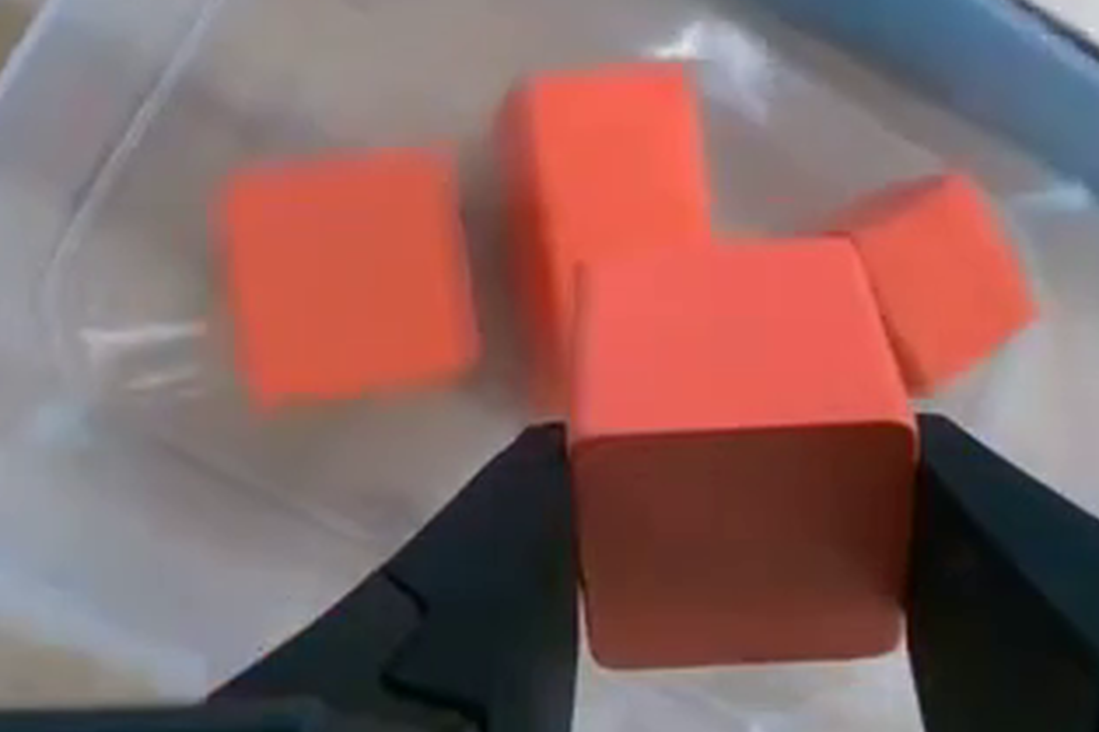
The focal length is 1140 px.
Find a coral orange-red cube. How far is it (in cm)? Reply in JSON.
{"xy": [743, 495], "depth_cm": 9.5}
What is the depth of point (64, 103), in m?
0.198
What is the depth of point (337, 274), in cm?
14.5
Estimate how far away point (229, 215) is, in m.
0.142
